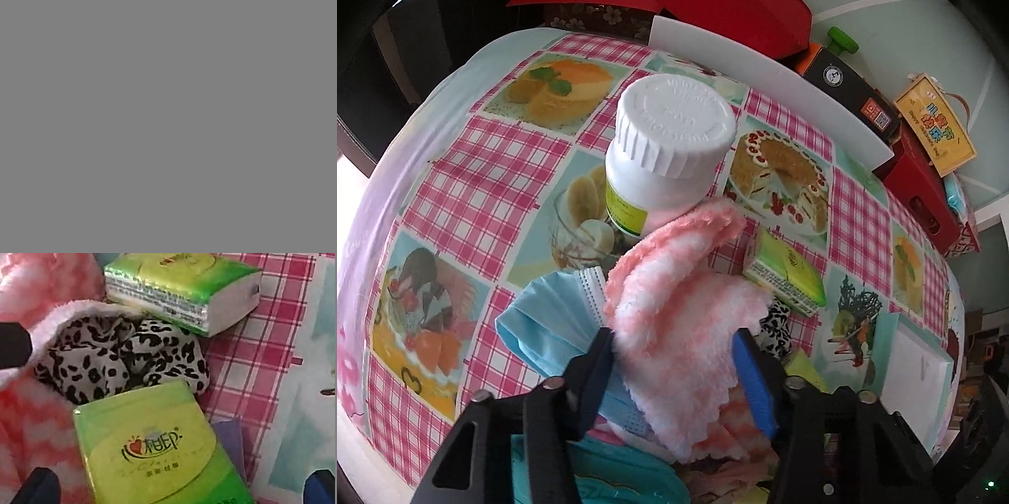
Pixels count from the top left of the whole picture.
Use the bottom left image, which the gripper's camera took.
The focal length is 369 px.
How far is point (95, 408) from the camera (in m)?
0.133
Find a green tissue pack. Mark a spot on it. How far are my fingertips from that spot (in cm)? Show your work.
Where the fingertips would meet: pixel (181, 473), depth ~ 12.9 cm
Green tissue pack: pixel (160, 471), depth ~ 11.1 cm
Ahead = object depth - fingertip depth = 11.1 - 12.9 = -1.8 cm
Right of the fingertips ~ -0.7 cm
Down from the fingertips ~ -0.6 cm
Distance = sqrt(ahead**2 + right**2 + down**2) = sqrt((-1.8)**2 + (-0.7)**2 + (-0.6)**2) = 2.0 cm
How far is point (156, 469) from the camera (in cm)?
11.2
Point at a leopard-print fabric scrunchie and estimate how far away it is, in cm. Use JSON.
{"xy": [124, 357], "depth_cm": 15.7}
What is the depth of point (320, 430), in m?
0.144
